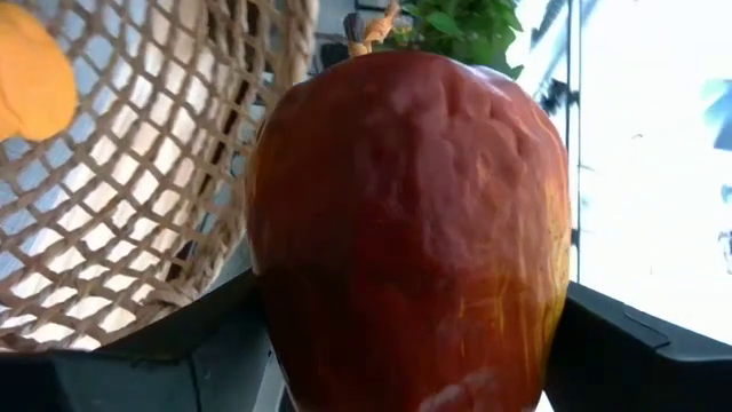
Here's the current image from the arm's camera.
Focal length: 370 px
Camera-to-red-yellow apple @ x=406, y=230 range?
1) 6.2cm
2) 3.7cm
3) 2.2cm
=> 1
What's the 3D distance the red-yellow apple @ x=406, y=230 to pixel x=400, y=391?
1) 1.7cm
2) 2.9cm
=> 2
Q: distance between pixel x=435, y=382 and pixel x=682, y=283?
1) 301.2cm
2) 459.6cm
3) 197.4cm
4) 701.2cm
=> 1
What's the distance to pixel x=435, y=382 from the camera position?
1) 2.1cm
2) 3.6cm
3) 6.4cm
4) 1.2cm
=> 3
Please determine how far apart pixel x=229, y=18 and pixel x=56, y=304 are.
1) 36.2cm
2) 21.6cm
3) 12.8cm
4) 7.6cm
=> 2
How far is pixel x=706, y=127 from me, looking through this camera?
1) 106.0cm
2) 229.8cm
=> 2
